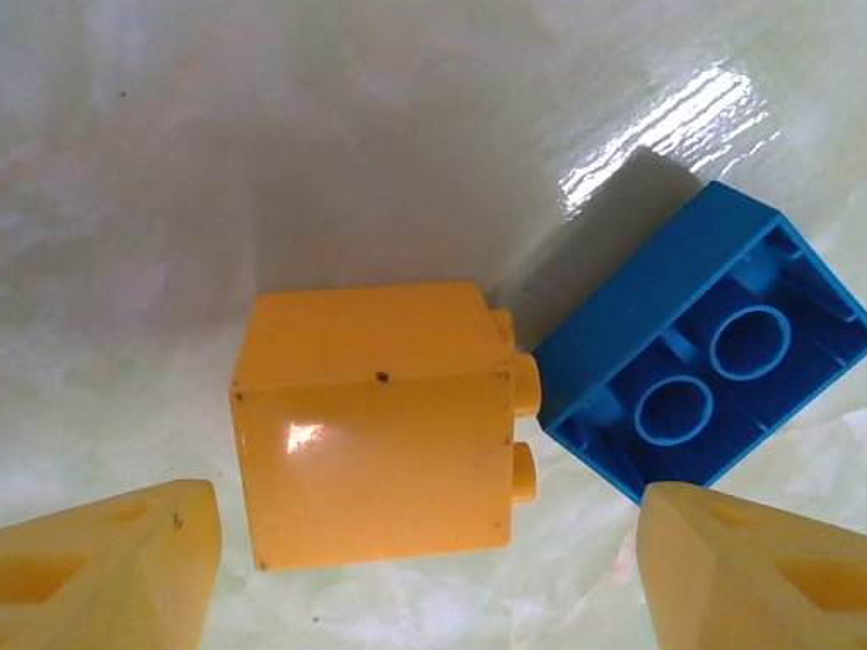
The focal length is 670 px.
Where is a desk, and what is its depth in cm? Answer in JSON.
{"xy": [130, 60], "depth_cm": 10.1}
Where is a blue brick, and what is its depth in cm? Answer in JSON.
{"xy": [709, 348], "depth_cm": 10.5}
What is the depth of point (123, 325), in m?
0.116
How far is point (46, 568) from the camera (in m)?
0.071
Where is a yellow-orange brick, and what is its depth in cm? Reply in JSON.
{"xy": [376, 425], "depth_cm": 9.2}
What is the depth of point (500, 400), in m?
0.093
